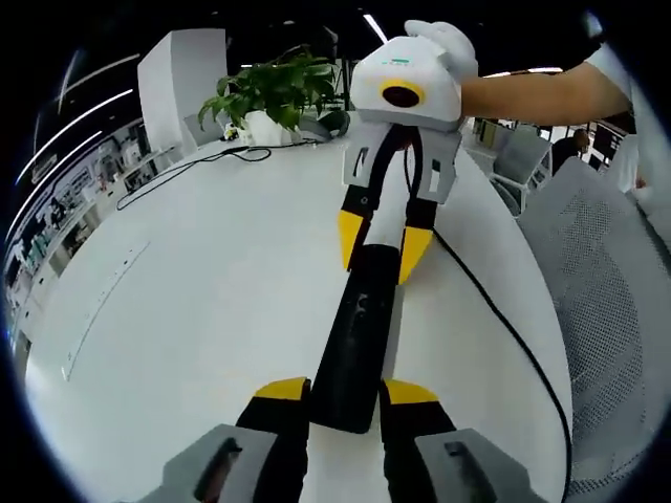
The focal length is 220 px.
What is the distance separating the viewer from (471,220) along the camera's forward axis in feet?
0.866

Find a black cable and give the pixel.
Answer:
(507,324)

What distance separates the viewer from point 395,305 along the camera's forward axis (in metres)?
0.179

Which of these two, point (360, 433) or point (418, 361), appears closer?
point (360, 433)

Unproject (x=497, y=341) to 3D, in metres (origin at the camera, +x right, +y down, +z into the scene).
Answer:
(0.127, 0.062, 0.148)

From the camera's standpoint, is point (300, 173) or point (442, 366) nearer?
point (442, 366)

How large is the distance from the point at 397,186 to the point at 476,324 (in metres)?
0.248

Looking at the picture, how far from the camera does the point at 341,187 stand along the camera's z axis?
0.331 m

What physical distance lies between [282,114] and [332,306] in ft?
1.792

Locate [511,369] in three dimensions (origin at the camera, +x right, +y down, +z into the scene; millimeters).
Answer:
(133, 82, 129)

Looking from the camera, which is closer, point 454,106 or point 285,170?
point 454,106

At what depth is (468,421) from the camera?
0.108m

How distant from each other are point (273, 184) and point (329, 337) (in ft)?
1.019

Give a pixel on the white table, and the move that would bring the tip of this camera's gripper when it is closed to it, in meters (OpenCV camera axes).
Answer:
(189, 314), offset (-0.151, -0.005, 0.048)

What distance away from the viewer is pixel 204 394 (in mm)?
123

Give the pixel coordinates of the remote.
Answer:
[359,335]

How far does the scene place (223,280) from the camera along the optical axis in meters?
0.203

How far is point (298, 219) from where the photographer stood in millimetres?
272

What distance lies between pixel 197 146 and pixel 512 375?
230.9 centimetres

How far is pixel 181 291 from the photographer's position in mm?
193
